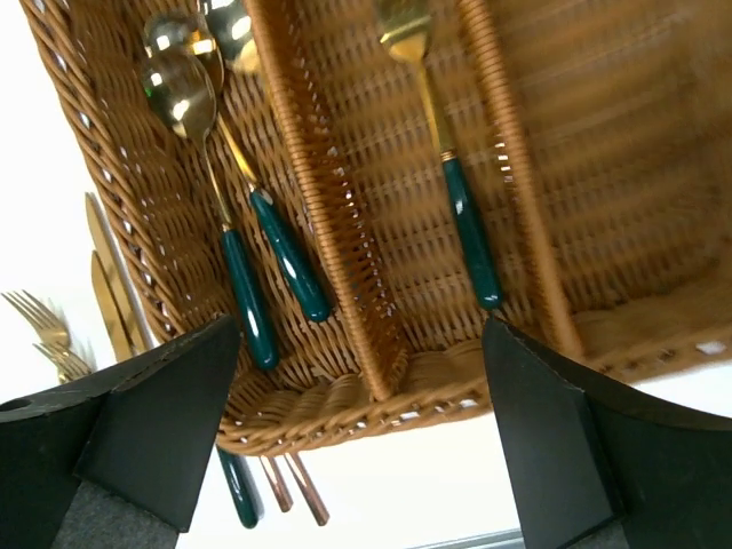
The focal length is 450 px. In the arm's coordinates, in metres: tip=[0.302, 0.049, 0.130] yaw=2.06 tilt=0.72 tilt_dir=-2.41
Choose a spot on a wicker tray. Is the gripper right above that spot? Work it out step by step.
Wicker tray: at (590, 108)
Where the gripper would land: (405, 273)
Error right in the image ≈ 0.090 m
Error up in the image ≈ 0.086 m
Image right, in the arm's axes = (cos(yaw), sin(yaw)) = (cos(2.06), sin(2.06)) = (-0.470, 0.883)
Image up, in the arm's axes = (-sin(yaw), cos(yaw)) = (-0.883, -0.470)
Move = error right * image right + error up * image up = 0.090 * (-0.470, 0.883) + 0.086 * (-0.883, -0.470) = (-0.118, 0.039) m
New position = tip + move = (0.302, 0.049) + (-0.118, 0.039) = (0.184, 0.088) m
Length of the move = sqrt((-0.118)^2 + 0.039^2) = 0.124 m
Lined up (within 0.02 m)? 0.124 >= 0.02, so no
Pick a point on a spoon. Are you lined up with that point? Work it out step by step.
Spoon: at (168, 29)
Where the gripper would land: (405, 273)
Error right in the image ≈ -0.125 m
Error up in the image ≈ 0.130 m
Image right, in the arm's axes = (cos(yaw), sin(yaw)) = (cos(2.06), sin(2.06)) = (-0.470, 0.883)
Image up, in the arm's axes = (-sin(yaw), cos(yaw)) = (-0.883, -0.470)
Move = error right * image right + error up * image up = -0.125 * (-0.470, 0.883) + 0.130 * (-0.883, -0.470) = (-0.056, -0.171) m
New position = tip + move = (0.302, 0.049) + (-0.056, -0.171) = (0.246, -0.122) m
Length of the move = sqrt((-0.056)^2 + (-0.171)^2) = 0.180 m
Lined up (within 0.02 m)? 0.180 >= 0.02, so no
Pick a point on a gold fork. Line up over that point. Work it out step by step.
Gold fork: at (52, 331)
Where the gripper would land: (405, 273)
Error right in the image ≈ -0.247 m
Error up in the image ≈ -0.051 m
Image right, in the arm's axes = (cos(yaw), sin(yaw)) = (cos(2.06), sin(2.06)) = (-0.470, 0.883)
Image up, in the arm's axes = (-sin(yaw), cos(yaw)) = (-0.883, -0.470)
Move = error right * image right + error up * image up = -0.247 * (-0.470, 0.883) + (-0.051) * (-0.883, -0.470) = (0.161, -0.194) m
New position = tip + move = (0.302, 0.049) + (0.161, -0.194) = (0.463, -0.145) m
Length of the move = sqrt(0.161^2 + (-0.194)^2) = 0.252 m
Lined up before moving (within 0.02 m)? 0.252 >= 0.02, so no
